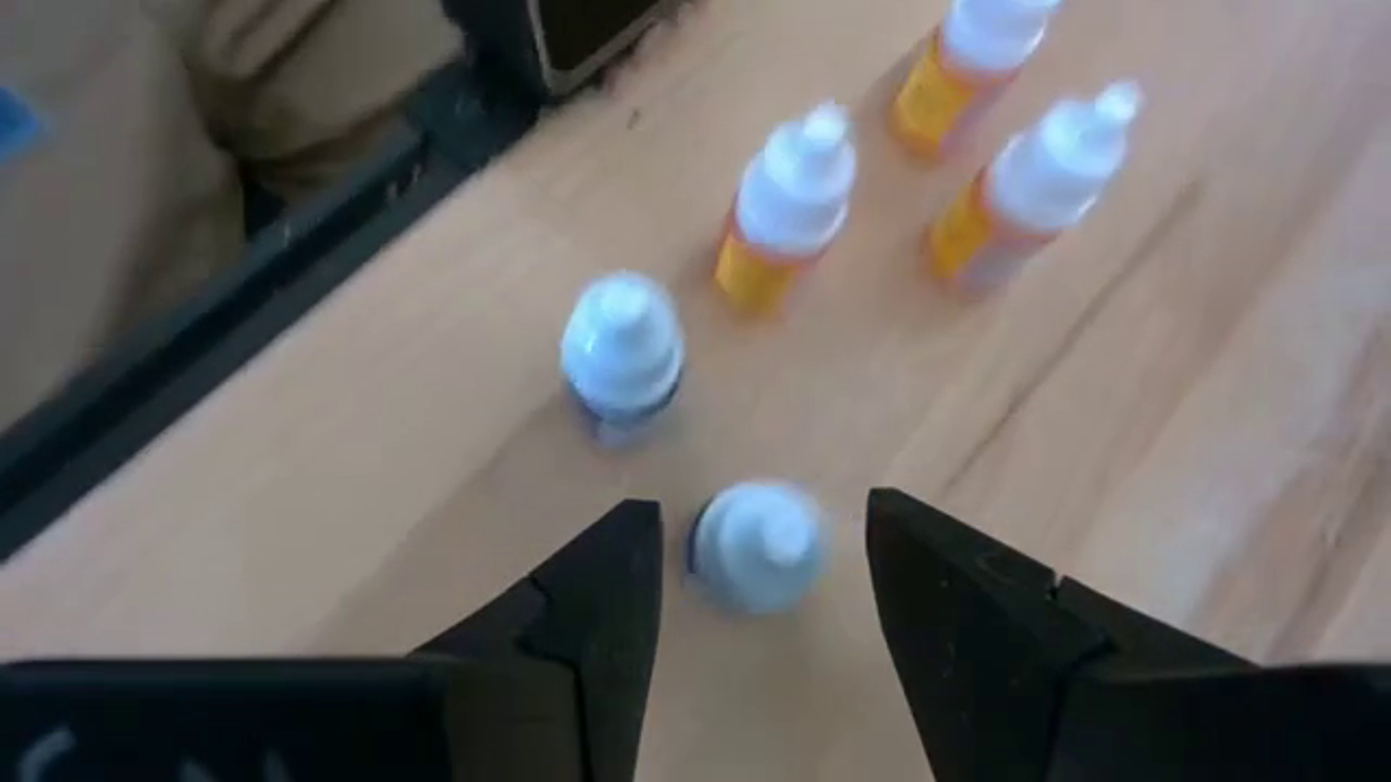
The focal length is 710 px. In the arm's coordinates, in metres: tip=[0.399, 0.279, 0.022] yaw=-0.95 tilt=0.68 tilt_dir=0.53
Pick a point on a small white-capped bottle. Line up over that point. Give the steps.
Small white-capped bottle: at (620, 344)
Spot straight below the gripper: (767, 514)
Gap right in the picture ≈ -0.022 m
Gap up in the picture ≈ 0.018 m
Picture right, in the arm's axes = (cos(yaw), sin(yaw)) = (cos(-0.95), sin(-0.95)) = (0.582, -0.813)
Picture up, in the arm's axes = (-sin(yaw), cos(yaw)) = (0.813, 0.582)
Move = gap right * picture right + gap up * picture up = -0.022 * (0.582, -0.813) + 0.018 * (0.813, 0.582) = (0.002, 0.028) m
Goal = tip + move = (0.399, 0.279) + (0.002, 0.028) = (0.401, 0.307) m
Length of the move = sqrt(0.002^2 + 0.028^2) = 0.028 m
Lined up to begin with (within 0.02 m)? 0.028 >= 0.02, so no
